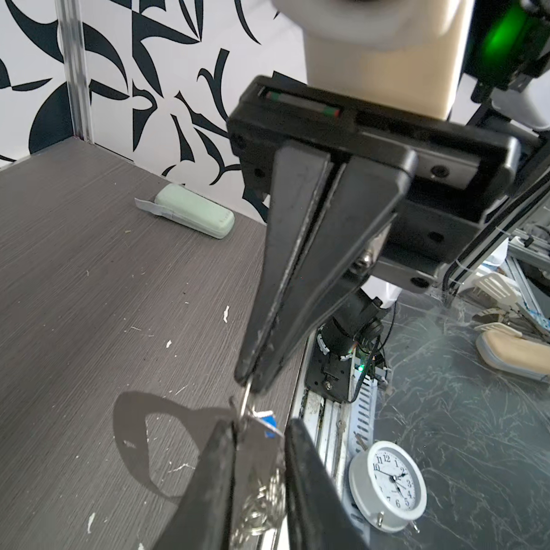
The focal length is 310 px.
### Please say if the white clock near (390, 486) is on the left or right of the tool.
right

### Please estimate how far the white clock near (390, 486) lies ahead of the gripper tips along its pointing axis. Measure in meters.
0.161 meters

